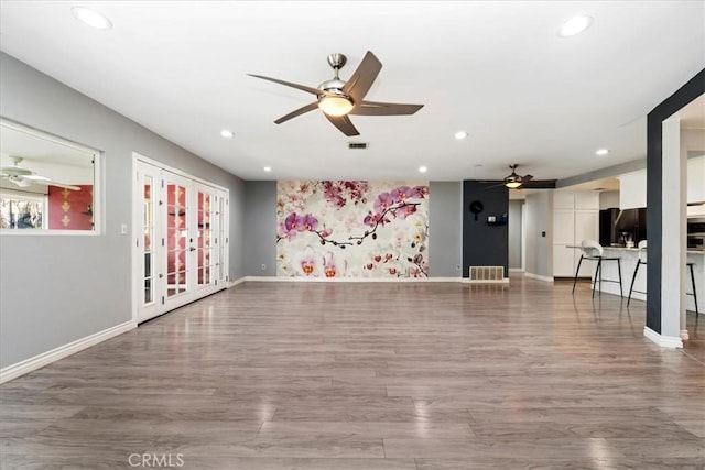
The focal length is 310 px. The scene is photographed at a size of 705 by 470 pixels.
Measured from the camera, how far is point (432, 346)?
3.21 meters

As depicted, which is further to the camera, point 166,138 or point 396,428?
point 166,138

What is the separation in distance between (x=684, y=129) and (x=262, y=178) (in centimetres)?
727

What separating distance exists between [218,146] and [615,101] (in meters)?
5.17

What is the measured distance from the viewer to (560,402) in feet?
6.95

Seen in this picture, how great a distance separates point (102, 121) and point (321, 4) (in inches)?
118

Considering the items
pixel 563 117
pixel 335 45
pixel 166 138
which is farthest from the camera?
pixel 166 138

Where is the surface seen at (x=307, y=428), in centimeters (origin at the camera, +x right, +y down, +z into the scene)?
(-27, 115, 183)

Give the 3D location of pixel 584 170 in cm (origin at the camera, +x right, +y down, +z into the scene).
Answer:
(493, -138, 652)

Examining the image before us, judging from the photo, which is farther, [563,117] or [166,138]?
[166,138]

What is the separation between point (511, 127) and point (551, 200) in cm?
497

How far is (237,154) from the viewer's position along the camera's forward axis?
537cm

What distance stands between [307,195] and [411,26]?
6023 mm

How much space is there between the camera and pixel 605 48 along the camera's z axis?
2.28 m

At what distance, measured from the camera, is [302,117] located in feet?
11.8

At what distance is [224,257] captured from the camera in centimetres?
671

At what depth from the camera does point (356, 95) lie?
234cm

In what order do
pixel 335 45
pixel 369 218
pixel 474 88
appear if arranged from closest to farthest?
pixel 335 45 < pixel 474 88 < pixel 369 218

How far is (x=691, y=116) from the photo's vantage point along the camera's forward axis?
3.05m

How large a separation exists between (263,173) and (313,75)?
456cm

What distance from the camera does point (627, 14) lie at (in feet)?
6.31

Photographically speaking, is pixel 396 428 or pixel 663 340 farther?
pixel 663 340

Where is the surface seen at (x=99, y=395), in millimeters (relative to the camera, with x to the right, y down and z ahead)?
(-1806, 1149, 2189)
